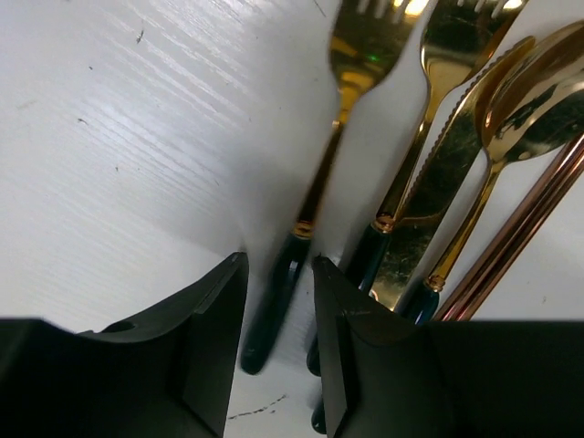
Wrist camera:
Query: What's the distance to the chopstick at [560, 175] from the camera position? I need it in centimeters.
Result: about 12.6 cm
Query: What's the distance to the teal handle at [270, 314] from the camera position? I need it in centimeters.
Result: about 15.6 cm
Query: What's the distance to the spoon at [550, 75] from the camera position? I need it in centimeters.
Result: about 9.8 cm
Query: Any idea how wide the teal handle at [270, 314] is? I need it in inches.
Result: about 0.5 in
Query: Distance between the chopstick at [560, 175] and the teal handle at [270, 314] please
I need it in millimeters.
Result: about 123 mm
